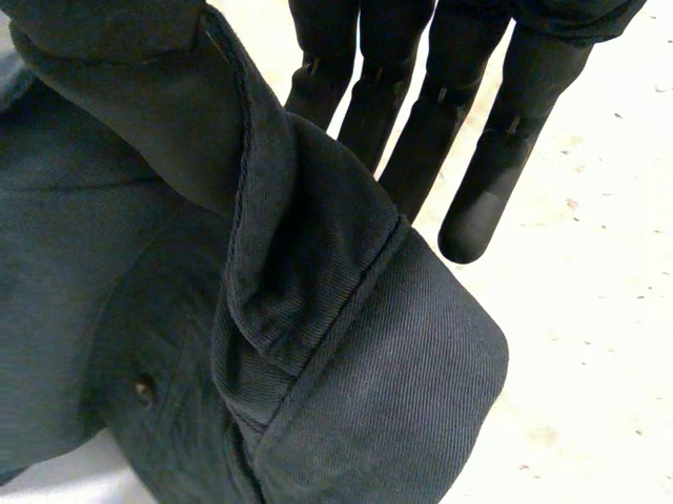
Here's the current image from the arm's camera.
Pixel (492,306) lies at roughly 58.0 cm from the camera.
